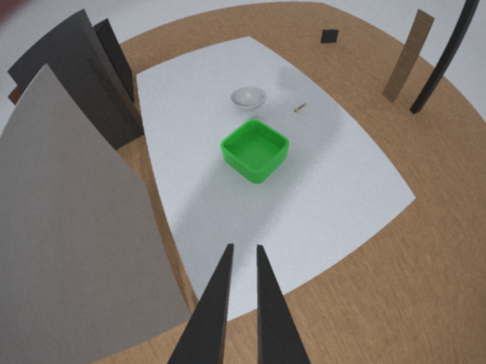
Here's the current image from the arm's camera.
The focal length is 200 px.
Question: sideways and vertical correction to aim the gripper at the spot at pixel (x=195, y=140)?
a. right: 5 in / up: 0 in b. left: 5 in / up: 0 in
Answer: b. left: 5 in / up: 0 in

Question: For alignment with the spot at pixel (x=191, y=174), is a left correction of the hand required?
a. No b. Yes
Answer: b. Yes

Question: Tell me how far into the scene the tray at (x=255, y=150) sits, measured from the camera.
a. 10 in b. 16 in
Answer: b. 16 in

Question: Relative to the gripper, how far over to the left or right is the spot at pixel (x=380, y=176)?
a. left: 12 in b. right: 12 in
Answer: b. right: 12 in

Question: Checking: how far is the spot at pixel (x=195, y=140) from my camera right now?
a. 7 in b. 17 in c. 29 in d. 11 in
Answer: b. 17 in

